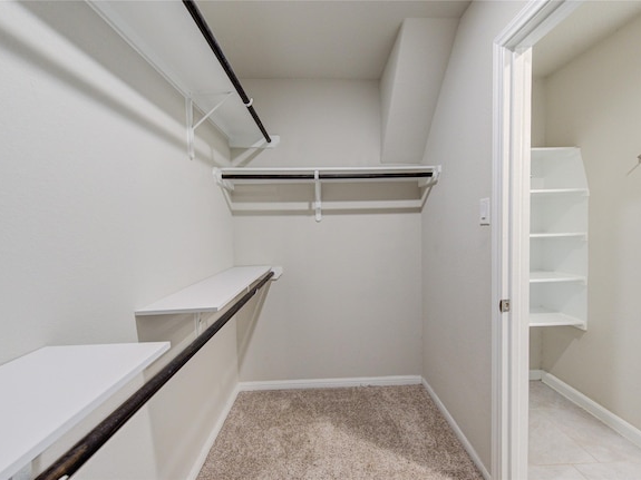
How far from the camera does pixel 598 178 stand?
5.76 ft

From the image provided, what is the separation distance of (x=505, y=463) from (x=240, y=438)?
142cm

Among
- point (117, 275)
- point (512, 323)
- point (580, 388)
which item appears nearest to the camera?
point (117, 275)

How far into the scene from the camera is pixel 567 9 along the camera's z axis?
0.92 m

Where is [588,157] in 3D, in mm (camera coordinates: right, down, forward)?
(1873, -578, 1822)

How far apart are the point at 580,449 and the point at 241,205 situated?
265cm

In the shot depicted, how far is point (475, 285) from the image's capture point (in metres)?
1.38

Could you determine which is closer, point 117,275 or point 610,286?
point 117,275

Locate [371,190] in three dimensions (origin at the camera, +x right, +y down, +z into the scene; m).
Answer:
(0.41, -0.39, 2.11)

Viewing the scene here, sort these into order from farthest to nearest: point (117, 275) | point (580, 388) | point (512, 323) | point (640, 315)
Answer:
point (580, 388) → point (640, 315) → point (512, 323) → point (117, 275)

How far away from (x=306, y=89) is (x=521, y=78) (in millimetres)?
1454

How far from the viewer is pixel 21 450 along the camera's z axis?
0.34 metres

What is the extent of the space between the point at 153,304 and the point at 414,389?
198 cm

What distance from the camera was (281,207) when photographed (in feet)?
6.94

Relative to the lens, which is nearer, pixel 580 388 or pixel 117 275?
pixel 117 275

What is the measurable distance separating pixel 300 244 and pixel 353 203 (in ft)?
1.79

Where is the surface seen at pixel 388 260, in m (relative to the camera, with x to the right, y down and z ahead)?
(0.56, 0.16, 2.15)

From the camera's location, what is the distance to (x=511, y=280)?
1152mm

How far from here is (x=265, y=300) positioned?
7.08 feet

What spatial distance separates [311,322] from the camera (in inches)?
85.2

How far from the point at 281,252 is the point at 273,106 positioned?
3.79ft

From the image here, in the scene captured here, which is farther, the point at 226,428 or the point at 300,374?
the point at 300,374

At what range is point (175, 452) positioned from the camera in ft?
3.93
